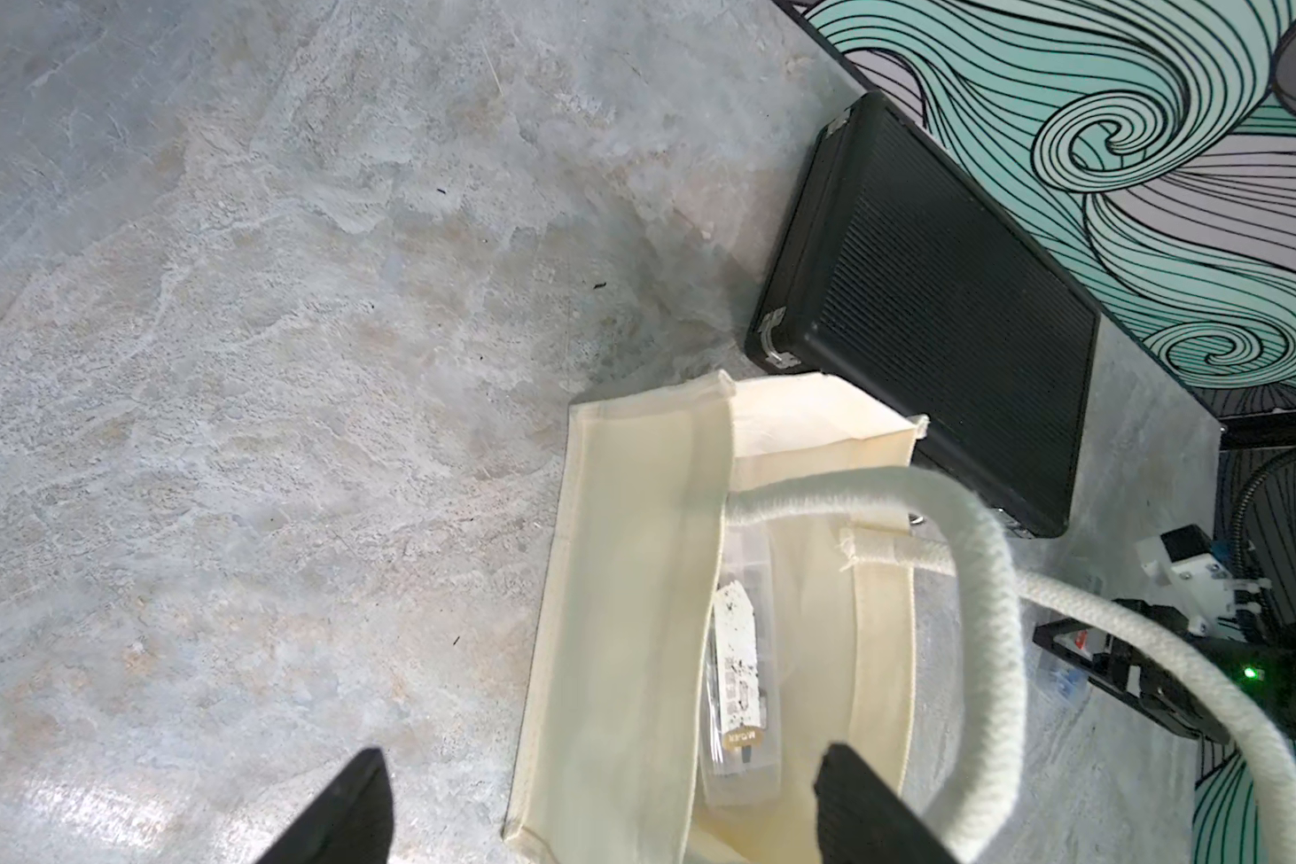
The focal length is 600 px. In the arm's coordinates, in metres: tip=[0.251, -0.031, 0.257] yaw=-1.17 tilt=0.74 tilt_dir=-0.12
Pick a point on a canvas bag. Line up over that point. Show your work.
Canvas bag: at (631, 576)
Going straight down, the gripper lands at: (412, 595)
Offset right in the image ≈ 0.087 m
Offset up in the image ≈ 0.013 m
Image right, in the arm's axes = (cos(yaw), sin(yaw)) = (cos(-1.17), sin(-1.17)) = (0.390, -0.921)
Image up, in the arm's axes = (-sin(yaw), cos(yaw)) = (0.921, 0.390)
Move = offset right · image right + offset up · image up = 0.087 · (0.390, -0.921) + 0.013 · (0.921, 0.390) = (0.046, -0.075) m
New position = tip + move = (0.251, -0.031) + (0.046, -0.075) = (0.297, -0.106) m
Distance to move = √(0.046² + (-0.075)²) = 0.088 m
Lined up before the move (within 0.02 m)? 0.088 ≥ 0.02, so no
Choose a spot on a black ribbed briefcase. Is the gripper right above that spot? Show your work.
Black ribbed briefcase: at (934, 315)
Going straight down, the gripper lands at: (412, 595)
Offset right in the image ≈ 0.360 m
Offset up in the image ≈ 0.178 m
Image right, in the arm's axes = (cos(yaw), sin(yaw)) = (cos(-1.17), sin(-1.17)) = (0.390, -0.921)
Image up, in the arm's axes = (-sin(yaw), cos(yaw)) = (0.921, 0.390)
Move = offset right · image right + offset up · image up = 0.360 · (0.390, -0.921) + 0.178 · (0.921, 0.390) = (0.304, -0.262) m
New position = tip + move = (0.251, -0.031) + (0.304, -0.262) = (0.555, -0.293) m
Distance to move = √(0.304² + (-0.262)²) = 0.401 m
Lined up (within 0.02 m)? 0.401 ≥ 0.02, so no
